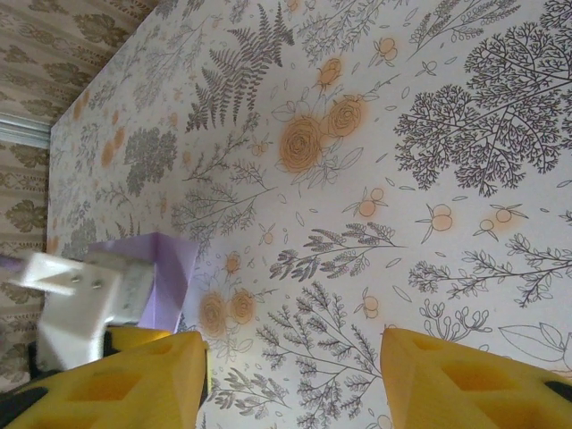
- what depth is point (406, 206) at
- 21.0 cm
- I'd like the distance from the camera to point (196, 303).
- 33.7 cm
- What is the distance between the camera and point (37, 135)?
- 73.8 cm
